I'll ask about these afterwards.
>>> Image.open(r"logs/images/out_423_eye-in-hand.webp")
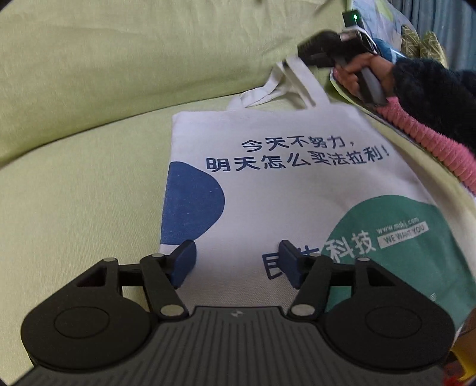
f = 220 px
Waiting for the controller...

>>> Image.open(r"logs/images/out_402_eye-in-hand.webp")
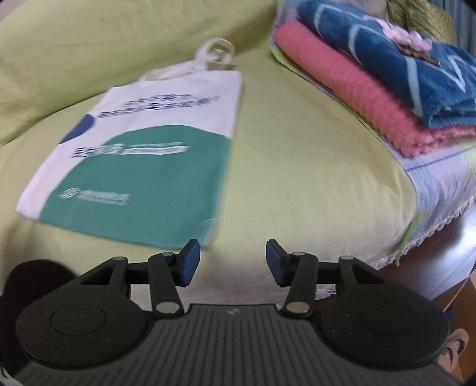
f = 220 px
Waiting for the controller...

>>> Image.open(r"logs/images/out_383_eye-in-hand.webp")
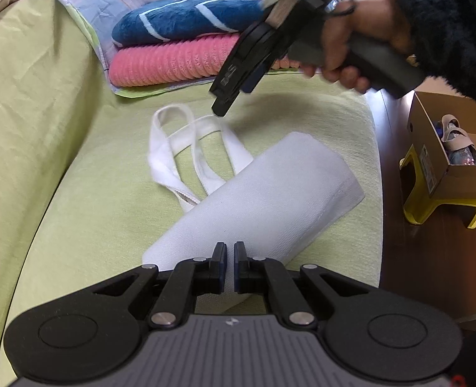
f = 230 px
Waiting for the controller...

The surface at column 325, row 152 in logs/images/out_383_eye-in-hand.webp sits 7.0 in from the camera.
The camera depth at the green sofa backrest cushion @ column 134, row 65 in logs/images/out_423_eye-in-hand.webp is 11.4 in.
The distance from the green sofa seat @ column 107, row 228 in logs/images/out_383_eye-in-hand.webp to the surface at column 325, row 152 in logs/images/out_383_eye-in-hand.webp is 10.7 in.
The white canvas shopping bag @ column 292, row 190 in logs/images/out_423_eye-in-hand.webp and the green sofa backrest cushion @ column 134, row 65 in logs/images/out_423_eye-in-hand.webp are 12.4 in apart.
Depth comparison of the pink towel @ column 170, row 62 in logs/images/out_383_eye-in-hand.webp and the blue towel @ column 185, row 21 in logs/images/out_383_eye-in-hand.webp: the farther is the pink towel.
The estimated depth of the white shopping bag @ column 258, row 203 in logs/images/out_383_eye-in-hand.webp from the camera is 6.7 in.
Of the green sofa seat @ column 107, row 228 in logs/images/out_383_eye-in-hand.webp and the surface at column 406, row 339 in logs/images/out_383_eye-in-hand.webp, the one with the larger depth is the green sofa seat @ column 107, row 228 in logs/images/out_383_eye-in-hand.webp.
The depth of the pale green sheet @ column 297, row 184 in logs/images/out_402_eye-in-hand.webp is 9.6 in.
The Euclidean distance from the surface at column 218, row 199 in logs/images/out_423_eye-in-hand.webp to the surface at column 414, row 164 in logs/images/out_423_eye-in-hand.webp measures 14.8 in.
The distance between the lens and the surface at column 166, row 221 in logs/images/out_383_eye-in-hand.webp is 9.8 in.
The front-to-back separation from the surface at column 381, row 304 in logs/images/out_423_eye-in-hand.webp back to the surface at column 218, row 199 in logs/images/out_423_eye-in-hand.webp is 5.1 in.
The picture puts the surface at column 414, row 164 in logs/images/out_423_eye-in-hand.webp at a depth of 12.6 in.
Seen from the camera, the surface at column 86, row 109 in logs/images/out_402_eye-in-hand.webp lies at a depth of 18.7 in.
